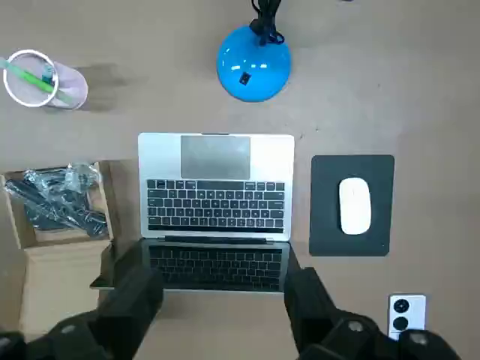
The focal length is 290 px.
Edge to edge, the white mouse spans 58mm.
